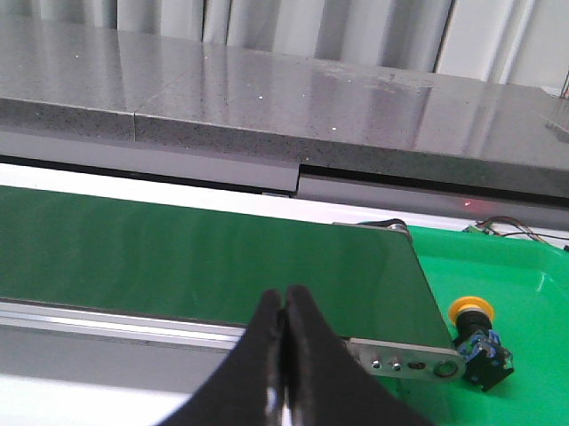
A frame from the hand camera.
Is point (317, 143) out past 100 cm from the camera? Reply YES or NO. NO
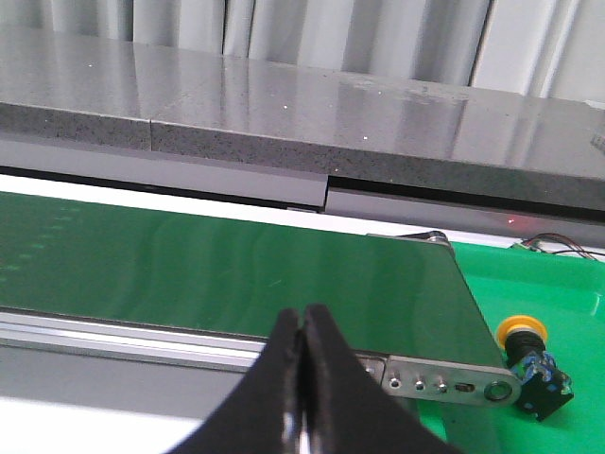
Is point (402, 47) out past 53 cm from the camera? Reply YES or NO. YES
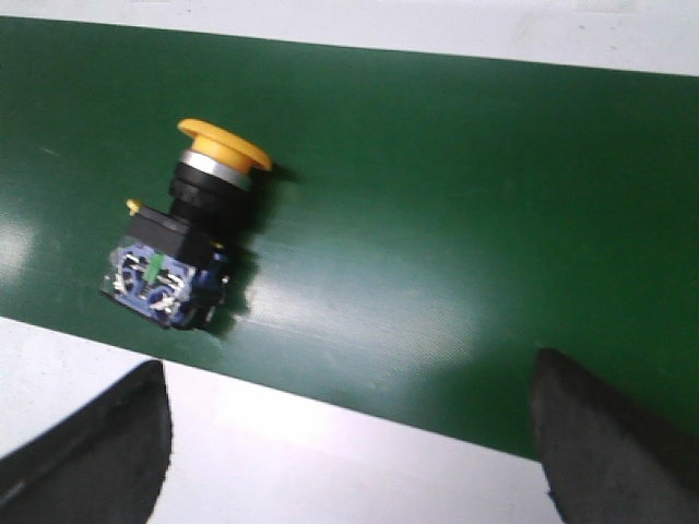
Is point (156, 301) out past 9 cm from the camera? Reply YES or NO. YES
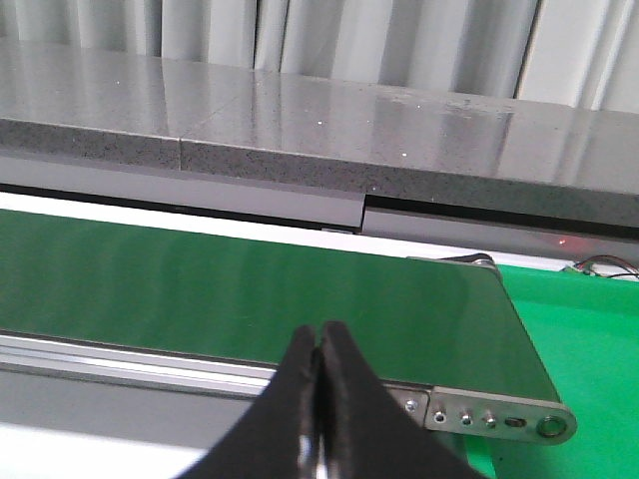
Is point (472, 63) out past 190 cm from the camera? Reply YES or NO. NO
